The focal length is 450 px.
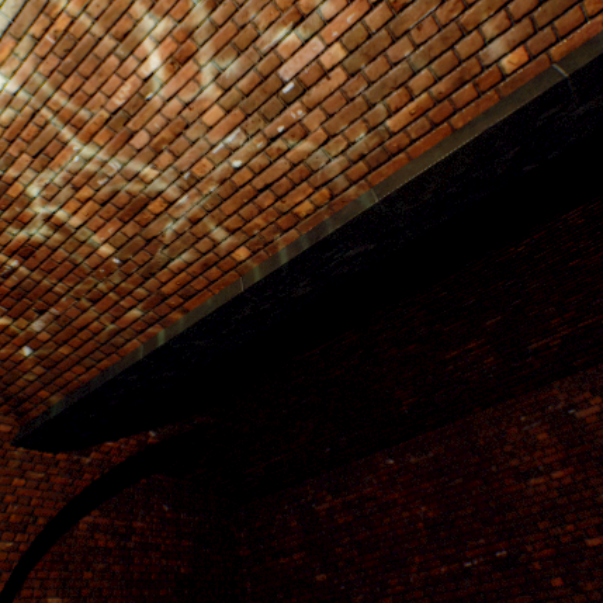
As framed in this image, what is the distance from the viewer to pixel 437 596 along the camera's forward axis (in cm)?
652

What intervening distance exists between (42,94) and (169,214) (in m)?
1.09

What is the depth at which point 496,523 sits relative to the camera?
21.0 ft

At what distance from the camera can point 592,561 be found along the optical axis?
5.73m

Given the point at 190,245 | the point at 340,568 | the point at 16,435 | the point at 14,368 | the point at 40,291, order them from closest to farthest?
the point at 190,245
the point at 40,291
the point at 14,368
the point at 16,435
the point at 340,568

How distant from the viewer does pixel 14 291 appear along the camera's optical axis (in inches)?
143

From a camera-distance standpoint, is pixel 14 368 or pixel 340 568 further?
pixel 340 568

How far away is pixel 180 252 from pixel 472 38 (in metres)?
2.41

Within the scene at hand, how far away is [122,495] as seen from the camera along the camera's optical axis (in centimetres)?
705

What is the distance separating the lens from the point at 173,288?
3686 mm

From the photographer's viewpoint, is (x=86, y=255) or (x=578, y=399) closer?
(x=86, y=255)

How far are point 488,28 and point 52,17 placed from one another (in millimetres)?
2393

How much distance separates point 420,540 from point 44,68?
7.19 m

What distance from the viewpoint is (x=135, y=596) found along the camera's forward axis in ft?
21.6

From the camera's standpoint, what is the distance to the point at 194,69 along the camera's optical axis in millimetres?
2479

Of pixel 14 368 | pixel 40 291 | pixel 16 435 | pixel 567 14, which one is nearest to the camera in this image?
pixel 567 14

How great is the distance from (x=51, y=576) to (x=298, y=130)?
6222 millimetres

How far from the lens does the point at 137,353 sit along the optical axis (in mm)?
4125

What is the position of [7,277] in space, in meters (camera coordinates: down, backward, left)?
(-0.21, -3.51, 2.41)

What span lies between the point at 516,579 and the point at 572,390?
7.99ft

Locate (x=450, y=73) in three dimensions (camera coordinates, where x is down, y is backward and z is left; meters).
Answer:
(-1.37, -2.61, -0.88)

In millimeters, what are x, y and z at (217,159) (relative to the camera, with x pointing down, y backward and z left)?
(-970, -2903, 576)
